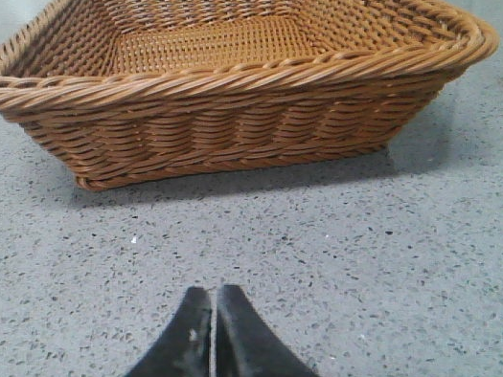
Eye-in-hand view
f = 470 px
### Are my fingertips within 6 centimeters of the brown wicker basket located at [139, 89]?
No.

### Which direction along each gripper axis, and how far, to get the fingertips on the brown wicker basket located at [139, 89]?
2.7 centimeters to the left / 5.0 centimeters up / 10.0 centimeters forward.

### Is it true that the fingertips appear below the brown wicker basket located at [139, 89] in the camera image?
Yes.

